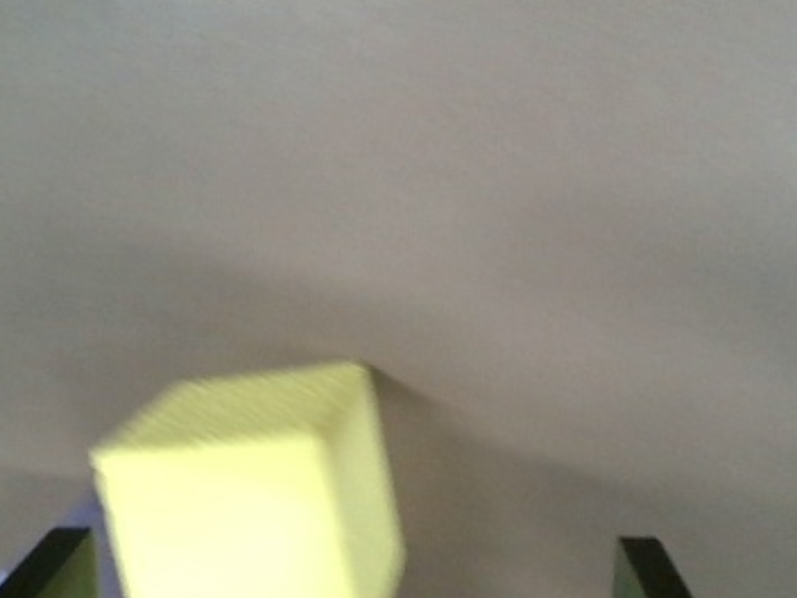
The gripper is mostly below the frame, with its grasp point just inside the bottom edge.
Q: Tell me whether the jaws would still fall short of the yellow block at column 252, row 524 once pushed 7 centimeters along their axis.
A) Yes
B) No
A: B)
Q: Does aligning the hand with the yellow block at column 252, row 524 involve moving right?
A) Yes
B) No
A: B)
